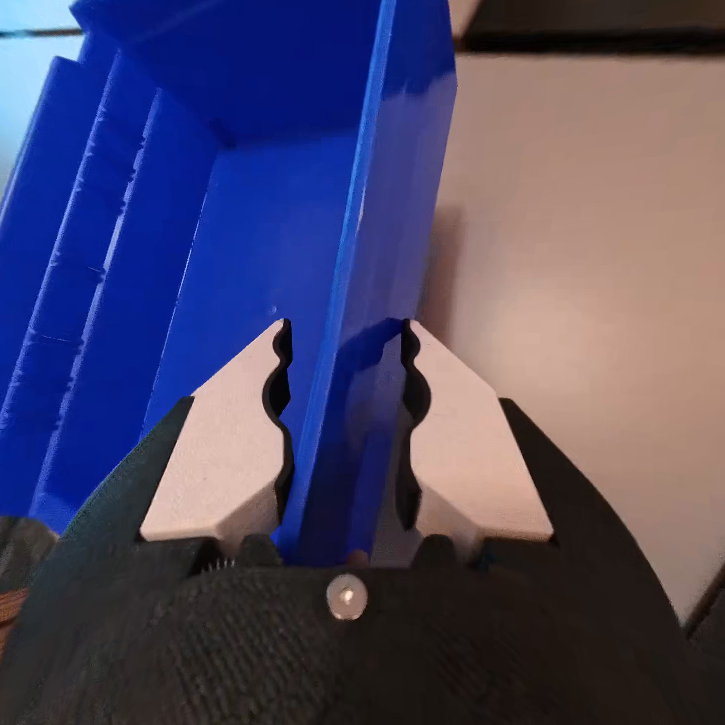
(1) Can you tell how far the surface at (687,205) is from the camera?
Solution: 21.0cm
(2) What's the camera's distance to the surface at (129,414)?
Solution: 23.5cm
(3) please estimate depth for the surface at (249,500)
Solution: 6.6cm
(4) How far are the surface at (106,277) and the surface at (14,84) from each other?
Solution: 82.8cm
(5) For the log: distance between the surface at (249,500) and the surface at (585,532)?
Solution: 6.1cm
